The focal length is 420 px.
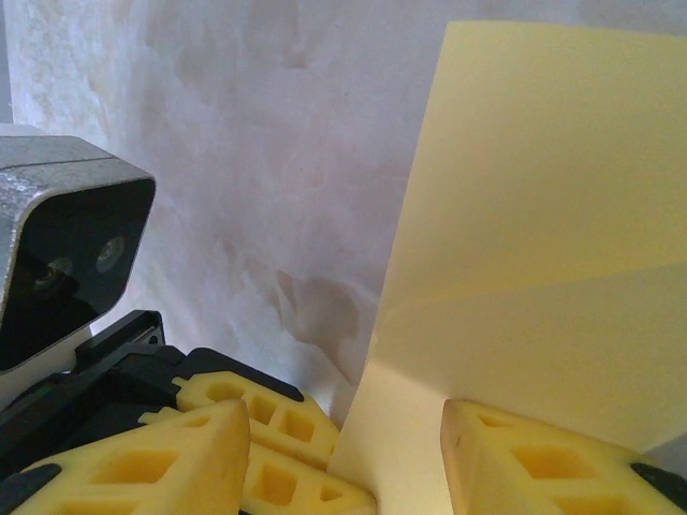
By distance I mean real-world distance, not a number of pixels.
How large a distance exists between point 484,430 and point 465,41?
7.7 cm

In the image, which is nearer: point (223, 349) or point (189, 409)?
point (189, 409)

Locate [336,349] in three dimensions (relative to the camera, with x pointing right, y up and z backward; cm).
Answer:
(-0.2, -2.7, -13.0)

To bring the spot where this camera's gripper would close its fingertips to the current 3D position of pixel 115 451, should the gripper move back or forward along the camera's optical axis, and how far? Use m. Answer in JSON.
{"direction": "back", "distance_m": 0.025}

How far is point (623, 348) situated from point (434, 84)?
0.214 ft

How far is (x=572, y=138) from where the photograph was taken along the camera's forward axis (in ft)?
0.242

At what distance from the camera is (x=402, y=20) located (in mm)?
98

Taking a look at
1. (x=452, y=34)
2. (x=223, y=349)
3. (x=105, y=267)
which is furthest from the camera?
(x=223, y=349)

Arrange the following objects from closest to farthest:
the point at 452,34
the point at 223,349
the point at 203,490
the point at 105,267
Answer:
1. the point at 203,490
2. the point at 452,34
3. the point at 105,267
4. the point at 223,349

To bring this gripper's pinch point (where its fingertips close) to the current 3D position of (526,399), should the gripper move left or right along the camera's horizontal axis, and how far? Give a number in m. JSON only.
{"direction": "right", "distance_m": 0.035}

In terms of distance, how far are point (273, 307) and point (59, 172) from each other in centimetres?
8.1

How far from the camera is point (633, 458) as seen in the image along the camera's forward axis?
0.215 feet

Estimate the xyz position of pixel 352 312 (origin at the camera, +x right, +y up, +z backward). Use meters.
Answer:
(0.003, -0.015, -0.123)

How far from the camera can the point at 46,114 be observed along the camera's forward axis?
355 mm

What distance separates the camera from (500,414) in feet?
0.268

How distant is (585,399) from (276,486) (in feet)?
0.252

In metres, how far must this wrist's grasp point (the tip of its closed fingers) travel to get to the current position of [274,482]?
0.032

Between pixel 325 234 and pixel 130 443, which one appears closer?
pixel 130 443

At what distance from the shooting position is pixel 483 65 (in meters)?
0.085

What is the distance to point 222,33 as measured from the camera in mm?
151

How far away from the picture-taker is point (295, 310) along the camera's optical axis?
0.142 metres

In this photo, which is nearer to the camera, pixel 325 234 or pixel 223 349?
pixel 325 234

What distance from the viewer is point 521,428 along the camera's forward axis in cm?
7.5

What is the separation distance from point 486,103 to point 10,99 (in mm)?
569

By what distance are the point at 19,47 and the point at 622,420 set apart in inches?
20.77

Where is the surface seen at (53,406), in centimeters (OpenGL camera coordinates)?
(-7.3, -3.6, -10.4)

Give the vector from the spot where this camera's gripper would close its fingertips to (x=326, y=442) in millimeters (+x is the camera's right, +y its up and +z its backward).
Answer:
(-6, -17, -29)
